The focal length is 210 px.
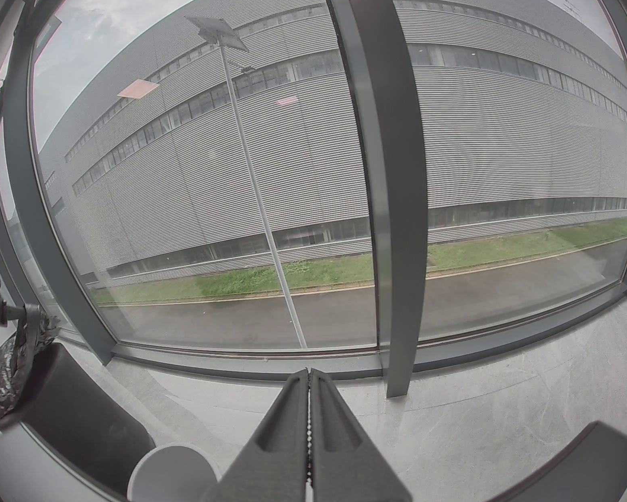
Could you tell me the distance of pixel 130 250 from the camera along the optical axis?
0.611m

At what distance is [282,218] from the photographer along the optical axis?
0.518 metres

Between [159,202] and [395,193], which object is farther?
[159,202]

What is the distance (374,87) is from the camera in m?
0.241

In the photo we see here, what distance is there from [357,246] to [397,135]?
11.90 inches

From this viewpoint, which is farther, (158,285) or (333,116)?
(158,285)

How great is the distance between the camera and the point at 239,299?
635 mm

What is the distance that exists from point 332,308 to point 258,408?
403mm

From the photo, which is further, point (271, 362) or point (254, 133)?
point (271, 362)

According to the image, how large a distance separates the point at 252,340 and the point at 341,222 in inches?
20.85

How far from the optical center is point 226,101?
0.411 meters

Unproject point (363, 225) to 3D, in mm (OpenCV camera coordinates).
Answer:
(122, -61, 503)

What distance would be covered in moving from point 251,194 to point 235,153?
10.8 centimetres

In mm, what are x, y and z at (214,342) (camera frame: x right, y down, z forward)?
(-393, 363, 732)

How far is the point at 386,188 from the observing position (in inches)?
11.74

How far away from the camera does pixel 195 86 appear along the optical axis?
39.5 cm

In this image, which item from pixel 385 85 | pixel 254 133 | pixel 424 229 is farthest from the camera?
pixel 254 133

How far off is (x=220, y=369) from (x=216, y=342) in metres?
0.114

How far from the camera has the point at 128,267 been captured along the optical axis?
0.645 meters

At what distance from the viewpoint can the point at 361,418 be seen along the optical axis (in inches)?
18.26

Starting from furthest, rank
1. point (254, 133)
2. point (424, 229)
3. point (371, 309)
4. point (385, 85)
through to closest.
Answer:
point (371, 309), point (254, 133), point (424, 229), point (385, 85)

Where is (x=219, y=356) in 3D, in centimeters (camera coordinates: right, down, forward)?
(-36.9, 41.1, 71.0)

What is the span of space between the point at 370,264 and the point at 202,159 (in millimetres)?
518
